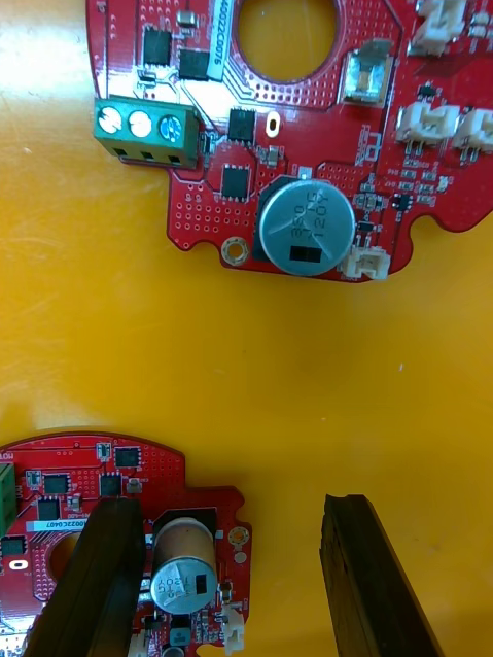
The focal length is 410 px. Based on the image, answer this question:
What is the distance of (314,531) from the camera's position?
127 mm

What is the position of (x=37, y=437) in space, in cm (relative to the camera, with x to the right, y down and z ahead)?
(-5.4, 2.8, 10.2)

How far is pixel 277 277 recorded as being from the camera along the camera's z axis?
0.10 meters

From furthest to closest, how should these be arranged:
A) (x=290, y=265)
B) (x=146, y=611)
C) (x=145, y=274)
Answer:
1. (x=146, y=611)
2. (x=145, y=274)
3. (x=290, y=265)

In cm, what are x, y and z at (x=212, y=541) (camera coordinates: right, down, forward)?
(-0.9, 5.7, 11.0)

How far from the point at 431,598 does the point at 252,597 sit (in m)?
0.07

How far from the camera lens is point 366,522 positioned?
9.2 cm

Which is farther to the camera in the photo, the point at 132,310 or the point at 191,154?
the point at 132,310

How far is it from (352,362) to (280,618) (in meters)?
0.10

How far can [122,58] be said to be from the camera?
74mm

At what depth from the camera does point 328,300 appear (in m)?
0.10

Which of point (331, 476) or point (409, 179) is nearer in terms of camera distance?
point (409, 179)

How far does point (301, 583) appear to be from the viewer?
0.441 feet

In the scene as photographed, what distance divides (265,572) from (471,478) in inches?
2.82

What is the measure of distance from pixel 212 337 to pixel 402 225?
0.05 m

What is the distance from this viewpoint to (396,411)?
115 millimetres

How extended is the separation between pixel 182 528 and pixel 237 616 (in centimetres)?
3.4

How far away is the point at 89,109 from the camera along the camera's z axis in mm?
79

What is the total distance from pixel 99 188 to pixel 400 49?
0.06m

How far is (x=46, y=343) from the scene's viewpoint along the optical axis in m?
0.10

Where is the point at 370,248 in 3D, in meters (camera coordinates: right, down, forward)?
(0.025, -0.017, 0.084)

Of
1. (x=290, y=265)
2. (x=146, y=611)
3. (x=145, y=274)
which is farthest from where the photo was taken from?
(x=146, y=611)

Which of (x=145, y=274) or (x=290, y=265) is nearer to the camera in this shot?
(x=290, y=265)
